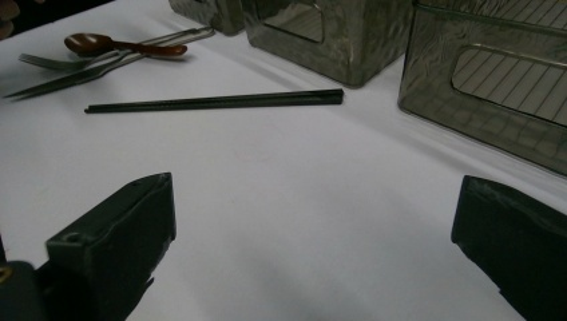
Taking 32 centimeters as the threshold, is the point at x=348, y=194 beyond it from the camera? nope
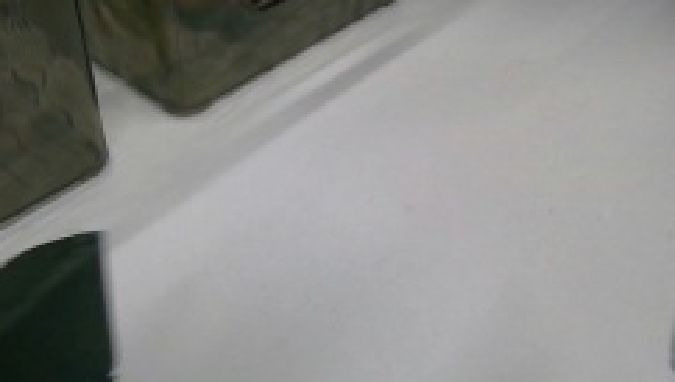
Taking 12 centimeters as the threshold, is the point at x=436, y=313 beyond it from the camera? yep
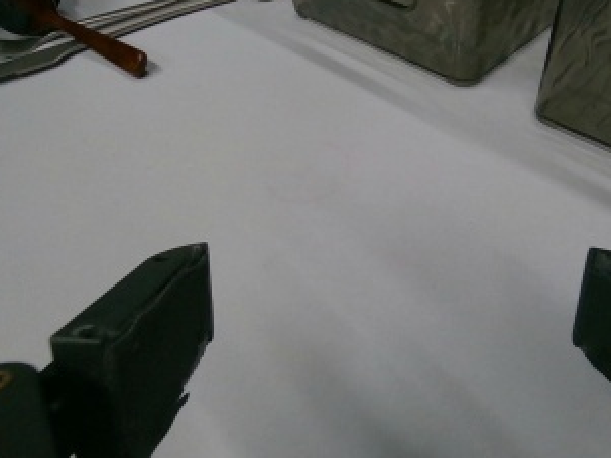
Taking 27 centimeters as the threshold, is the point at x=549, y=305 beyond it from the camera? nope
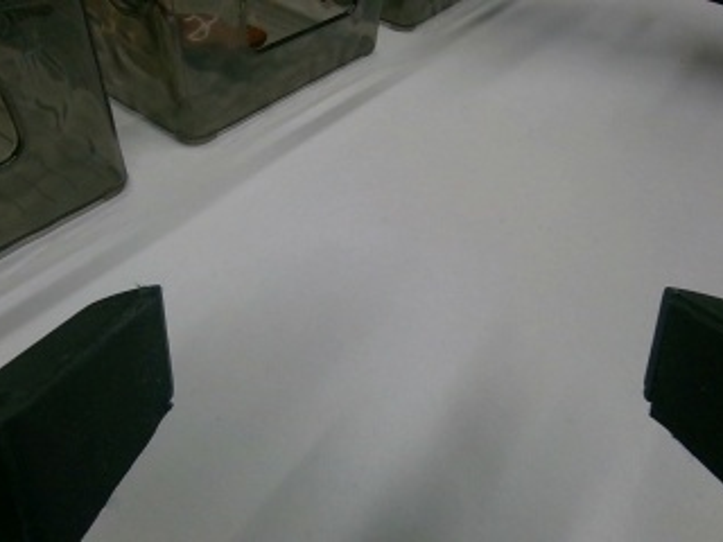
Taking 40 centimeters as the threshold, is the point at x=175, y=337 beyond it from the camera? nope
